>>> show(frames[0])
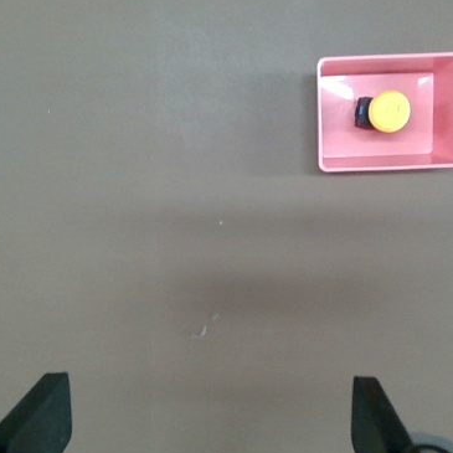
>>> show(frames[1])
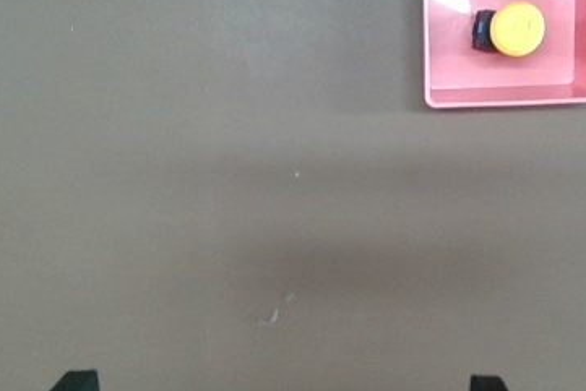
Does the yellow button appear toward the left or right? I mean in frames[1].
right
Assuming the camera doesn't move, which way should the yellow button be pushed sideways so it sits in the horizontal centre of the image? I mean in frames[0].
left
